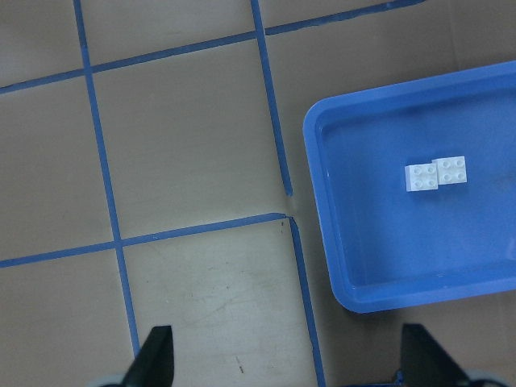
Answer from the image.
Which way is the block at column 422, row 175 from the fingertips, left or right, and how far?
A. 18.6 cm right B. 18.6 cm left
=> A
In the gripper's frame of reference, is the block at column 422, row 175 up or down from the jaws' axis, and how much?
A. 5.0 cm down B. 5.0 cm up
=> B
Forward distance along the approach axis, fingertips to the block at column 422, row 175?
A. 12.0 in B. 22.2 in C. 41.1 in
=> A
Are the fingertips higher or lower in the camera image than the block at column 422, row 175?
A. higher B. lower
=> B
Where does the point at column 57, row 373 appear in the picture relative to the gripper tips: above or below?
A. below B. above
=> A
